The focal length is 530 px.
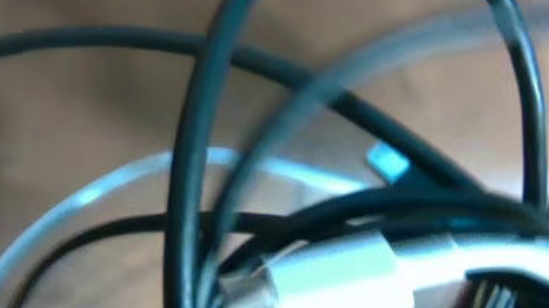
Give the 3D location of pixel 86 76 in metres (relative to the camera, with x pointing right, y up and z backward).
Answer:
(-0.074, 0.031, -0.201)

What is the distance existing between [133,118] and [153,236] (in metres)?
0.051

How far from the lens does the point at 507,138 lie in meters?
0.602

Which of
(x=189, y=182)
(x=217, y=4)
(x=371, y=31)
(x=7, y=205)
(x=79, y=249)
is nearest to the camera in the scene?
(x=189, y=182)

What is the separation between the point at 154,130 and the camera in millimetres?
226

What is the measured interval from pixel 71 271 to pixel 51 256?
1.0 cm

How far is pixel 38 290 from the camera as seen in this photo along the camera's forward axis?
0.581 feet

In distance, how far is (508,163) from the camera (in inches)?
23.62

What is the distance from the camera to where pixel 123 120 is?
0.701ft

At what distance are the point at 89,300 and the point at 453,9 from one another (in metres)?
0.431

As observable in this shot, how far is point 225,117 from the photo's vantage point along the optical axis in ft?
0.860

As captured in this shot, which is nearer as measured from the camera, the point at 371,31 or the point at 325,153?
the point at 325,153

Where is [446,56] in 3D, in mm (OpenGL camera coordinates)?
(144, 83, -487)

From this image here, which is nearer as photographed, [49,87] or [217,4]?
[49,87]

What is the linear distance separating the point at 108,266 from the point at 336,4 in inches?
9.08

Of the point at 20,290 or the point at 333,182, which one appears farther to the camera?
the point at 333,182

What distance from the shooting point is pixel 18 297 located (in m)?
0.171

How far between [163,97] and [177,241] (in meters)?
0.153

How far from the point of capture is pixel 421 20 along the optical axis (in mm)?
454

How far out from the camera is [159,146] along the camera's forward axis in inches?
8.96

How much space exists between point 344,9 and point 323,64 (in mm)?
50

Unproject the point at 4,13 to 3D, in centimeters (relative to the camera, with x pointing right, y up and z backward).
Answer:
(-9.5, 5.0, -17.6)

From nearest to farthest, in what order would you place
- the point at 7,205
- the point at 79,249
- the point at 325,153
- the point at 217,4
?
1. the point at 7,205
2. the point at 79,249
3. the point at 217,4
4. the point at 325,153
